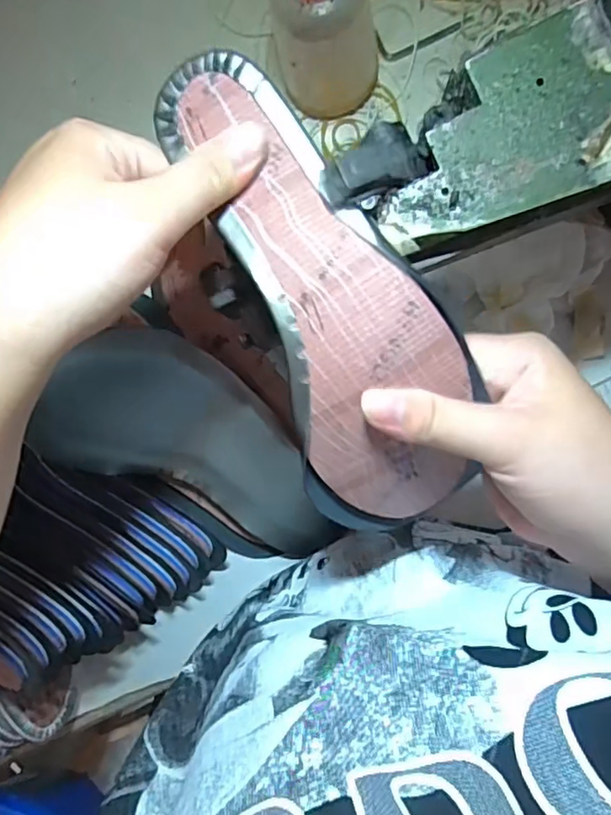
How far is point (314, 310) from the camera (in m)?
0.227
